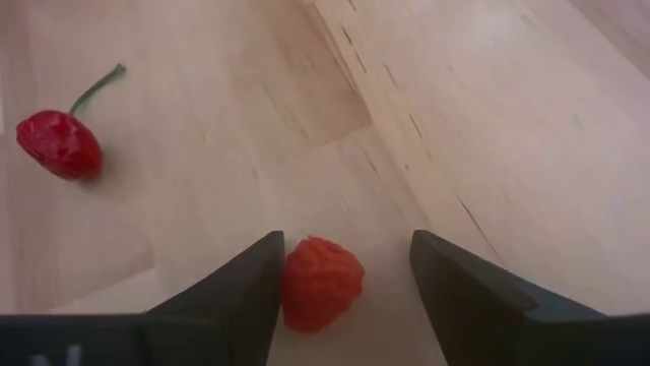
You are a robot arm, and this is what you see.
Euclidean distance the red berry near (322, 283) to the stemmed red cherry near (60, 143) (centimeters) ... 10
